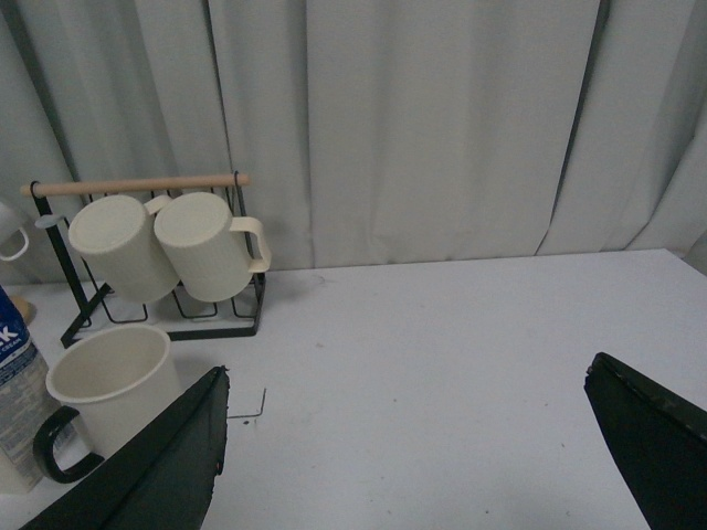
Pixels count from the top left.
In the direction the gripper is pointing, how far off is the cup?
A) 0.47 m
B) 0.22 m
B)
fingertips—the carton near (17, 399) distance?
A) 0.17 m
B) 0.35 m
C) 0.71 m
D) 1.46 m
B)
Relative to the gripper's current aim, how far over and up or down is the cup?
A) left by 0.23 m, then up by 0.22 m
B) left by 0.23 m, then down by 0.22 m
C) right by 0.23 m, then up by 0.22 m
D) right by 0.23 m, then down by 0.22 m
B)
